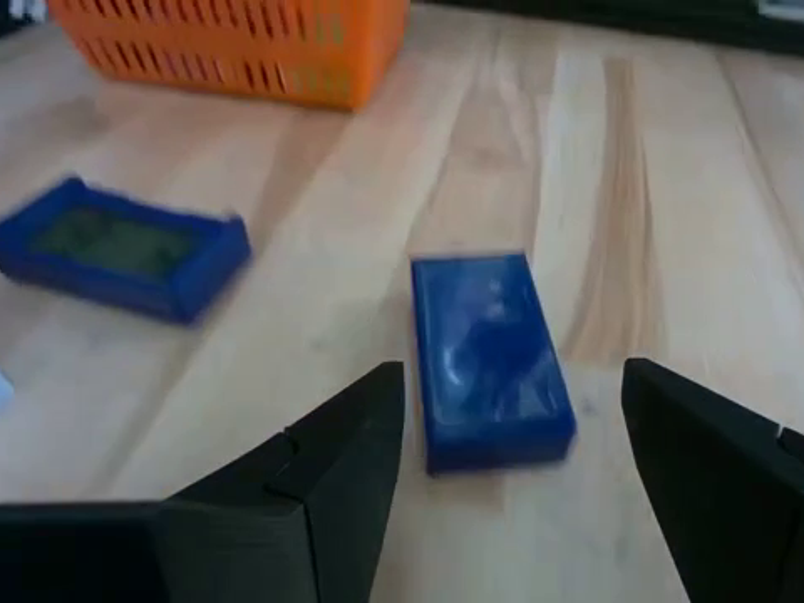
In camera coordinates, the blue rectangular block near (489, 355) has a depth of 14 centimeters.
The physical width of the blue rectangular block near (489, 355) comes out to 3 centimeters.
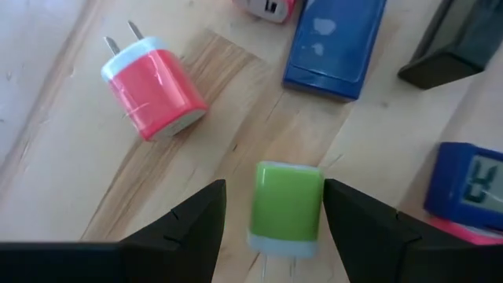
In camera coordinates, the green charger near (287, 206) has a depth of 10 centimeters.
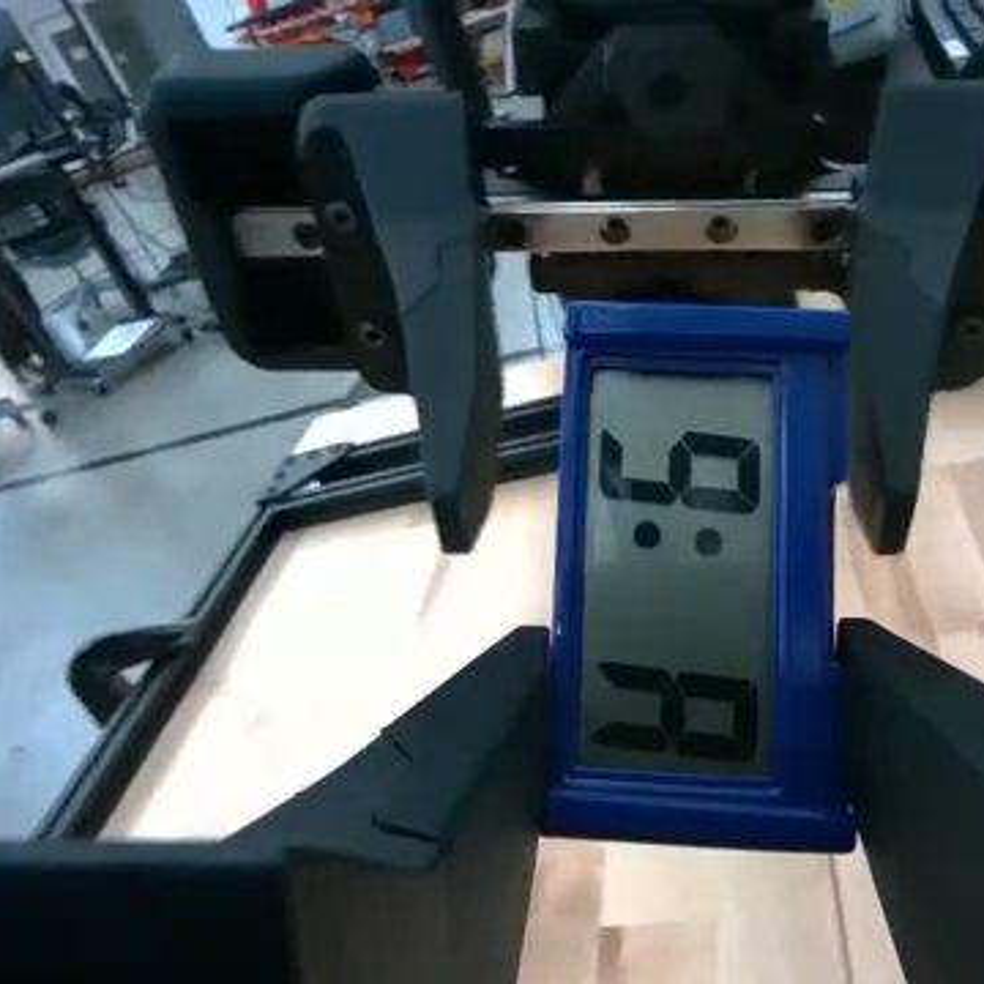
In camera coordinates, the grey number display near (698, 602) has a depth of 10 centimeters.
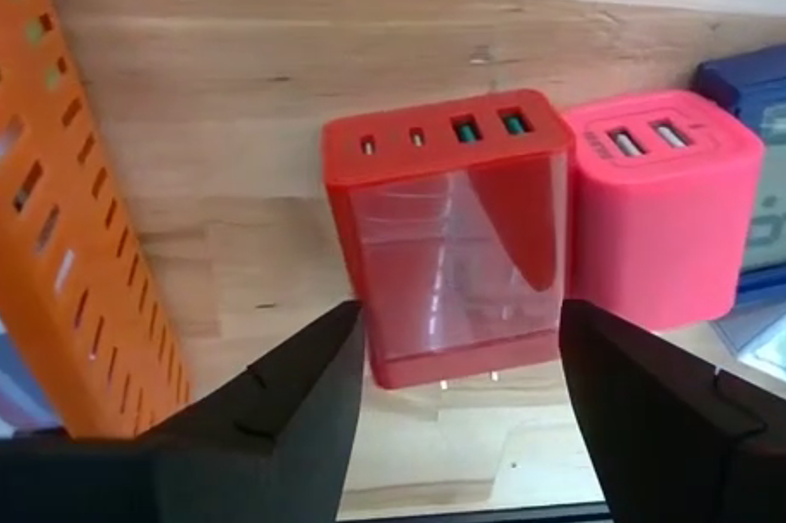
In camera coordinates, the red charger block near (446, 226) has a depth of 10 centimeters.
